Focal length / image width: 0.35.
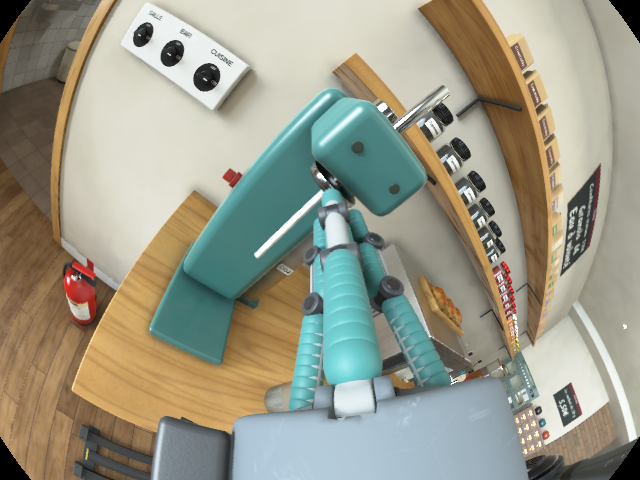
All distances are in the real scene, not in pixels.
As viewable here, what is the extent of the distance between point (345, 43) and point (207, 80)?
1.075 ft

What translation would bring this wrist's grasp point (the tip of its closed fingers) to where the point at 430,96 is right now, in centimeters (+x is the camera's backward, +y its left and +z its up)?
(1.1, -9.0, 11.9)

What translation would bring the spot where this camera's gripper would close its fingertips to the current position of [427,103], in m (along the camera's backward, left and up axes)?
(0.008, -0.086, 0.111)

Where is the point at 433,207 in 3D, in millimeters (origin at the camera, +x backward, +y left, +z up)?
(-672, -371, 106)

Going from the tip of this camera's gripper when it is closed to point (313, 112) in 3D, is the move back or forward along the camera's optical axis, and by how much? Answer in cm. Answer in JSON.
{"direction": "forward", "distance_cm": 6.6}

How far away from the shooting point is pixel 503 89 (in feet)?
1.04

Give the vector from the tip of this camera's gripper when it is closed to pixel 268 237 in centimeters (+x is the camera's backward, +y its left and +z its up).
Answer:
(-17.3, 9.4, -1.1)

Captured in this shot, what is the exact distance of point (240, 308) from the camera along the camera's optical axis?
485 mm

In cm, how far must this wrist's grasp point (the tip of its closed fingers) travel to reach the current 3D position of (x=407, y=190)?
7.1

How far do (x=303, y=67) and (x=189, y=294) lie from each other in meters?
0.56

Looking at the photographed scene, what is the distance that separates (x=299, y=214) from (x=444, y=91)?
0.645 feet

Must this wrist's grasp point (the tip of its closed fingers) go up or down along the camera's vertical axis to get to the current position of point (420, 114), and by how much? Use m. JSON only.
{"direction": "up", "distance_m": 0.101}

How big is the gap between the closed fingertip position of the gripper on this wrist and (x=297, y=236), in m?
0.18

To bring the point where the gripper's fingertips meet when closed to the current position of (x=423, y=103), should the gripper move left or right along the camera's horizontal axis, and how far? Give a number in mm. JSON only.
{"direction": "right", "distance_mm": 83}

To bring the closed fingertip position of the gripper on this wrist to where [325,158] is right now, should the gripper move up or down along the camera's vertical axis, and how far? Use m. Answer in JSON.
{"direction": "up", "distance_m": 0.049}

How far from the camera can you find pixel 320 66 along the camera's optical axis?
422mm

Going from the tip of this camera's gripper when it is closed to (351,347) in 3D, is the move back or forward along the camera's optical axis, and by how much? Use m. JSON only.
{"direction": "back", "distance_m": 0.125}

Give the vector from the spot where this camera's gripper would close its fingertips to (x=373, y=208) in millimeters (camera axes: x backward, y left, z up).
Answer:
(-25, -35, 13)

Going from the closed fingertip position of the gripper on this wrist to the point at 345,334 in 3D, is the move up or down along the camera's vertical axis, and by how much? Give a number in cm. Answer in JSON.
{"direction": "down", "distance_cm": 4.0}

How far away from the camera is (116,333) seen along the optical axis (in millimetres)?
240
